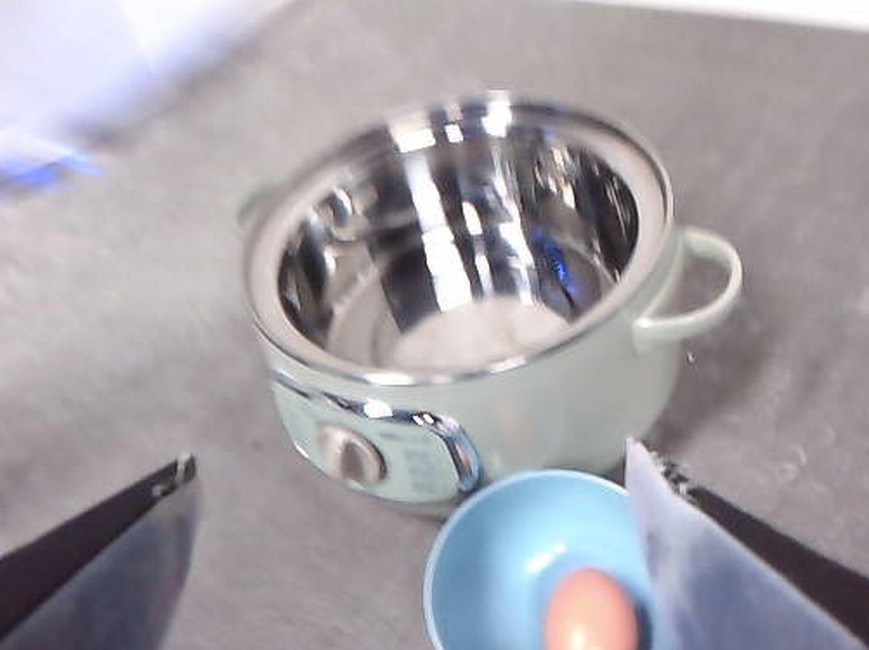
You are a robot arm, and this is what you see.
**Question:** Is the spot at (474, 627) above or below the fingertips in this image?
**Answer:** below

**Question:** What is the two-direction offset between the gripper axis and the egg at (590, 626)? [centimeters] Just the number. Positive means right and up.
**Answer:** [7.7, -18.3]

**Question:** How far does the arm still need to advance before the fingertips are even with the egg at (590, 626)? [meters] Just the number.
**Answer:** 0.166

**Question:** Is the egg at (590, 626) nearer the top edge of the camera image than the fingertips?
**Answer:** no

